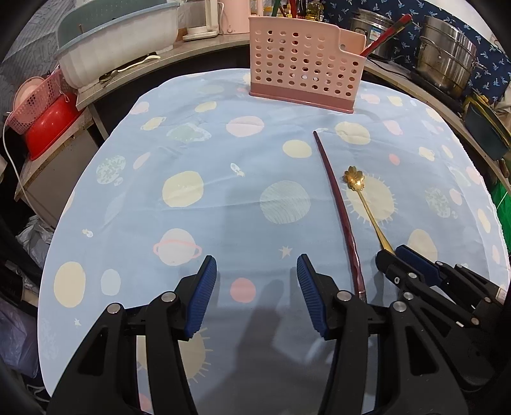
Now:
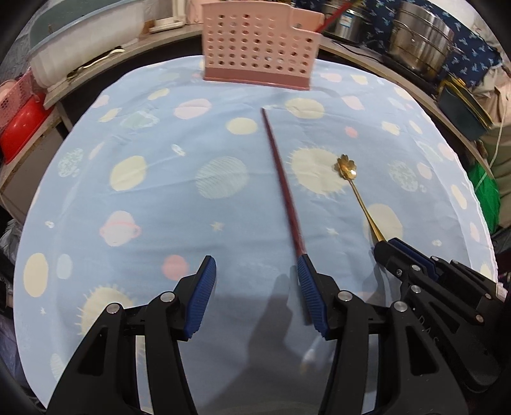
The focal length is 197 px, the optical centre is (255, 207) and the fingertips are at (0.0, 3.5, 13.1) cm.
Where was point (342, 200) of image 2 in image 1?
[390, 228]
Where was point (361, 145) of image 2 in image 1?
[402, 172]
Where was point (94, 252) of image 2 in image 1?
[146, 269]
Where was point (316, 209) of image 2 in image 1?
[370, 237]
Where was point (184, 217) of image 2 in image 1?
[250, 240]
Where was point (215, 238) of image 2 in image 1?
[283, 263]
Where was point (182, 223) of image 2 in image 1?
[248, 247]
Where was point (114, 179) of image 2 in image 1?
[166, 194]
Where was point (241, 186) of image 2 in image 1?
[305, 212]
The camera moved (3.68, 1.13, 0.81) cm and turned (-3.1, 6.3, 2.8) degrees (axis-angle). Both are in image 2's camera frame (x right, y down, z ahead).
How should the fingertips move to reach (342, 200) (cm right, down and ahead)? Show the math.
Match in image 1: (390, 228)
Lens distortion: too large to triangulate
Depth ~ 17.1 cm
Right of the camera ~ 8.1 cm
Down from the camera ~ -0.6 cm
From the fingertips = (right, down, depth) - fingertips = (8.1, -0.6, 17.1) - (0.0, 3.5, 13.1) = (8.1, -4.1, 4.0) cm
Between the fingers? no
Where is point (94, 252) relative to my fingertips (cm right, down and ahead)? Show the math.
Match in image 1: (146, 269)
Lens distortion: too large to triangulate
Depth ~ 12.7 cm
Right of the camera ~ -14.3 cm
Down from the camera ~ 4.0 cm
From the fingertips = (right, down, depth) - fingertips = (-14.3, 4.0, 12.7) - (0.0, 3.5, 13.1) = (-14.3, 0.5, -0.4) cm
Between the fingers? no
